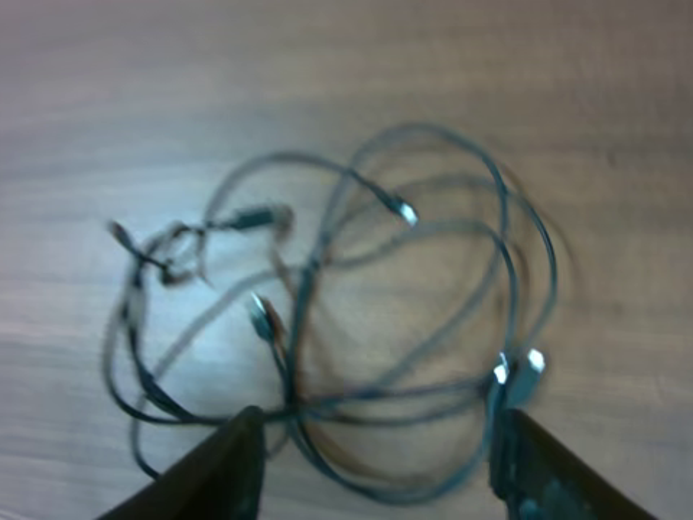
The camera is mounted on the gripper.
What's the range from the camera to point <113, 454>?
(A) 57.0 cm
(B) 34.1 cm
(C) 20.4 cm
B
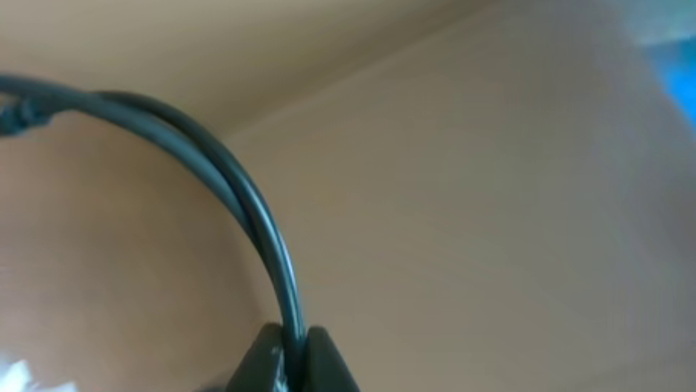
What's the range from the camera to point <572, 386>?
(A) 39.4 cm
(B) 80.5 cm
B
